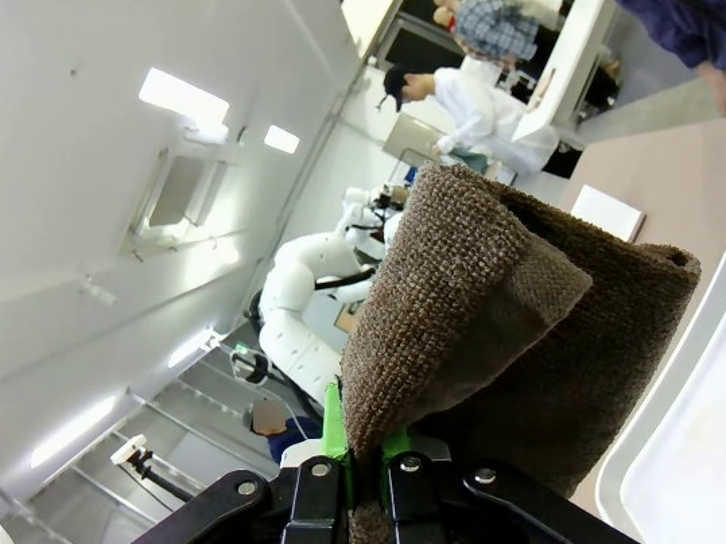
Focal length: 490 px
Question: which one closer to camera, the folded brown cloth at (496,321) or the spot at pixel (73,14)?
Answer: The folded brown cloth at (496,321)

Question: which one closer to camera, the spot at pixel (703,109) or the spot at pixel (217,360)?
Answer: The spot at pixel (703,109)

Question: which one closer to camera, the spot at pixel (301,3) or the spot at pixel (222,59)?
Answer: The spot at pixel (222,59)

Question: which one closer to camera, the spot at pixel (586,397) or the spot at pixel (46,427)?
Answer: The spot at pixel (586,397)

